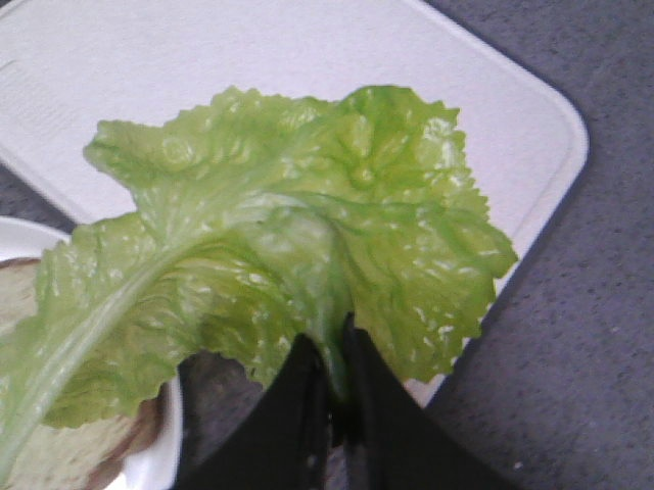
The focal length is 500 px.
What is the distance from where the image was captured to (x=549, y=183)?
275mm

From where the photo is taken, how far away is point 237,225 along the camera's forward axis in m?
0.13

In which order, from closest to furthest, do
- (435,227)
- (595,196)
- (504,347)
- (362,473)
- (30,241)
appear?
(362,473)
(435,227)
(30,241)
(504,347)
(595,196)

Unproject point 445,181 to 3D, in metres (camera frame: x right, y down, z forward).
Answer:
(0.036, -0.015, 0.148)

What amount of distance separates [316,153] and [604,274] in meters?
0.20

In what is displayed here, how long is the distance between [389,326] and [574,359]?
165 millimetres

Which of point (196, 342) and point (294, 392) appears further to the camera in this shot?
point (196, 342)

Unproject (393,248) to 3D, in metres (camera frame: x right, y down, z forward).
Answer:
(0.019, 0.004, 0.135)

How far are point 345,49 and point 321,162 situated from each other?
0.585 feet

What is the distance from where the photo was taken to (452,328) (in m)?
0.14

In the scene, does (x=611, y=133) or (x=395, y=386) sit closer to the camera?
(x=395, y=386)

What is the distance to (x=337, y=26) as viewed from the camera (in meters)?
0.30

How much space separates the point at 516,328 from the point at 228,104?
0.594 feet

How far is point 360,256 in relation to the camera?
132 millimetres

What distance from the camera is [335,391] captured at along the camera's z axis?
0.10m

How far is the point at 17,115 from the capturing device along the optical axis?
254mm

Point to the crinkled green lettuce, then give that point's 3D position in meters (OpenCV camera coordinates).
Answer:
[286, 225], at (-0.009, -0.002, 0.125)

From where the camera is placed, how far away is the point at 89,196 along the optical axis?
24.4cm
